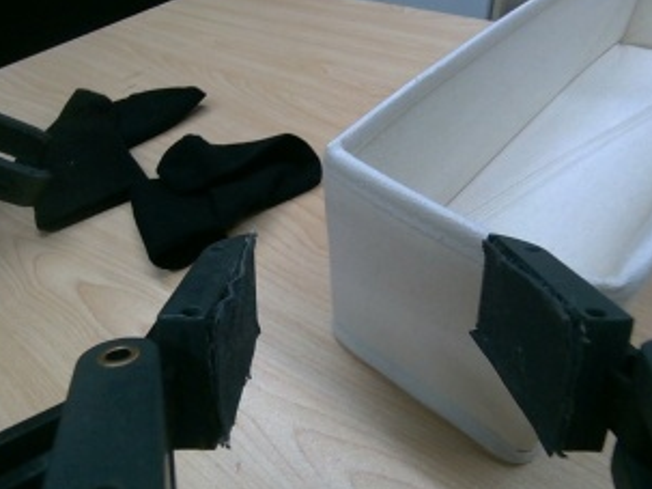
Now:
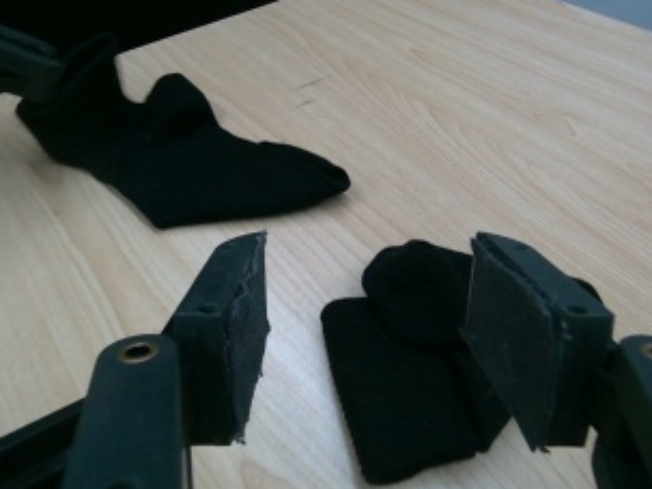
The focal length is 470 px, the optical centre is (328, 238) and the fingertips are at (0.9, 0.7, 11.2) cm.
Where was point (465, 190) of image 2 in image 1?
[244, 117]
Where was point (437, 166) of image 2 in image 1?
[226, 108]
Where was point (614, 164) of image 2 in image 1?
[351, 85]
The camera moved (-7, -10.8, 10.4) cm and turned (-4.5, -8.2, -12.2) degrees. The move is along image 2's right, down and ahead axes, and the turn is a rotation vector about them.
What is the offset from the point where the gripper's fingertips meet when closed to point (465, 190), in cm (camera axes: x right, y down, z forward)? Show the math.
Match in image 1: (244, 117)
Lens distortion: small
With the camera's turn undone = (244, 117) rotated by (4.5, 8.2, 12.2) degrees = (342, 70)
Shift in x = 342 - 465 = -123 px
Pixels from centre = 342 - 328 = 14 px
Depth = (focal length * move right - pixels from centre * move ahead) / shift = (470 * (-7) - 14 * 10.4) / (-123) = (-3290 - 145.6) / (-123) = -3435.6 / (-123) = 27.9 cm
Right of the camera = (x - centre x) * depth / focal length = (465 - 328) * 27.9 / 470 = 8.1 cm
Down from the camera = (y - centre y) * depth / focal length = (190 - 238) * 27.9 / 470 = -2.8 cm
Offset = (right, down, depth) - fingertips = (8.1, -2.8, 27.9) - (0.9, 0.7, 11.2) = (7.2, -3.5, 16.7) cm
Between the fingers? no
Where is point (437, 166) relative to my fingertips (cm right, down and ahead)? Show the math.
Match in image 1: (226, 108)
Lens distortion: small
With the camera's turn undone = (226, 108) rotated by (4.5, 8.2, 12.2) degrees = (326, 58)
Shift in x = 326 - 437 = -111 px
Pixels from centre = 326 - 328 = -2 px
Depth = (focal length * move right - pixels from centre * move ahead) / shift = (470 * (-7) - (-2) * 10.4) / (-111) = (-3290 - (-20.8)) / (-111) = -3269.2 / (-111) = 29.5 cm
Right of the camera = (x - centre x) * depth / focal length = (437 - 328) * 29.5 / 470 = 6.8 cm
Down from the camera = (y - centre y) * depth / focal length = (166 - 238) * 29.5 / 470 = -4.5 cm
Offset = (right, down, depth) - fingertips = (6.8, -4.5, 29.5) - (0.9, 0.7, 11.2) = (5.9, -5.2, 18.3) cm
Between the fingers? no
